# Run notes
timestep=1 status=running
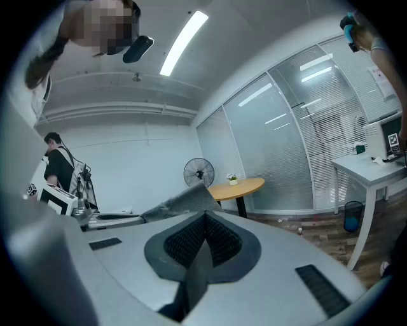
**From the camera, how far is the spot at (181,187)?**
2.33 m

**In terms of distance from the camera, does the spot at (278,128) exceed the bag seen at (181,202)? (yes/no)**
Yes

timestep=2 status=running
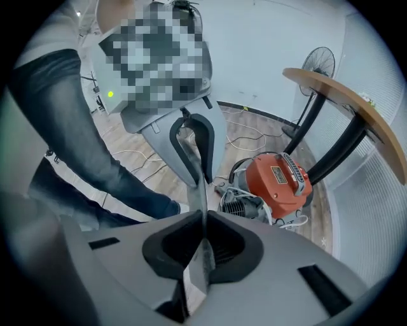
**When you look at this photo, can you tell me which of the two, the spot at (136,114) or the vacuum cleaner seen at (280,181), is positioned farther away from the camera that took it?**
The vacuum cleaner seen at (280,181)

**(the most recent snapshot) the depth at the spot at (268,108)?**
1.48 m

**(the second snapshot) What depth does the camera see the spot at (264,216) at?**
0.24 m

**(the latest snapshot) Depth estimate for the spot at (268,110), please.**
1.49 m

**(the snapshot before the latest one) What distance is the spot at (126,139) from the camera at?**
1.80 m

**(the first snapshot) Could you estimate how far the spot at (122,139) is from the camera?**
1.74 m

